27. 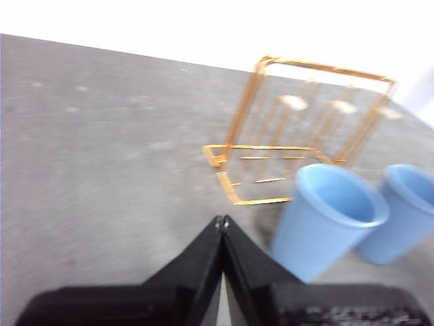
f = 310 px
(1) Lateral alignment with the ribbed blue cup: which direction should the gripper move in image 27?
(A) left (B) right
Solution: B
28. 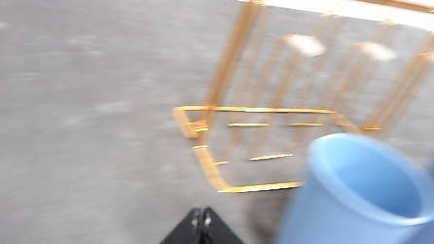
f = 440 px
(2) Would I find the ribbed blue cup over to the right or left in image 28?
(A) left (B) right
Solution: B
